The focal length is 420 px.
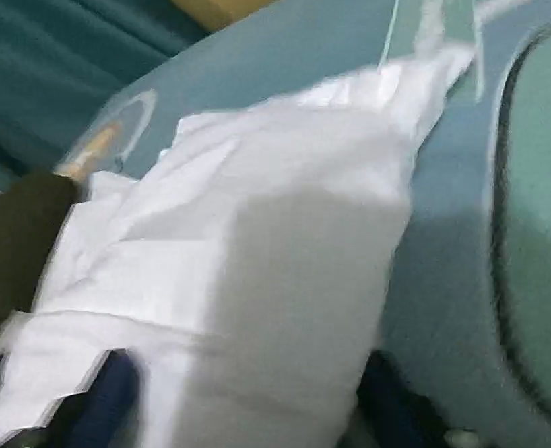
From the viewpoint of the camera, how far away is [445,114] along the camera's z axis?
0.520 ft

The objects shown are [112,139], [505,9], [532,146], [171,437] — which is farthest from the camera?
[112,139]

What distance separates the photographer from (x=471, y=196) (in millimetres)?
128

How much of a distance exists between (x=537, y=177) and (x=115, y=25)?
0.632m

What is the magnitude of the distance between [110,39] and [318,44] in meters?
0.453

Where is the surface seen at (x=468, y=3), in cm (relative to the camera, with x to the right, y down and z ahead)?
(11.3, -12.8, 19.8)

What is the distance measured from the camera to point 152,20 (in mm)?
567

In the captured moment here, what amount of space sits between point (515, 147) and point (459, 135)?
0.96 inches

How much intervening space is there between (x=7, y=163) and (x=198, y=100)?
538 mm

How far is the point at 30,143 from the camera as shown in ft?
2.288

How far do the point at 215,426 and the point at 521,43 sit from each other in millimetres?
193

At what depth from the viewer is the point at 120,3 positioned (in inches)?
21.02

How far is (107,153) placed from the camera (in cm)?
49.2

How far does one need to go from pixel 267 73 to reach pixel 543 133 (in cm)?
22.5

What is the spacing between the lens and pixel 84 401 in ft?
0.254

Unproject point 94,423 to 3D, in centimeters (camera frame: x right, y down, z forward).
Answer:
(-3.8, 4.2, 7.4)

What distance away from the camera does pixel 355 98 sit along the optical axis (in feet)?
0.679

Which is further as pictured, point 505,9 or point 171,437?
point 505,9

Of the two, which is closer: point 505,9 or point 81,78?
point 505,9

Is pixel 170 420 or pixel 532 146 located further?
pixel 532 146

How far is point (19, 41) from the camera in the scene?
0.589 metres

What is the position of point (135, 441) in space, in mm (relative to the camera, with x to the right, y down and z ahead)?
(-33, 52, 86)

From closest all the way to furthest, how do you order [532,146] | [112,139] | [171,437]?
[171,437]
[532,146]
[112,139]
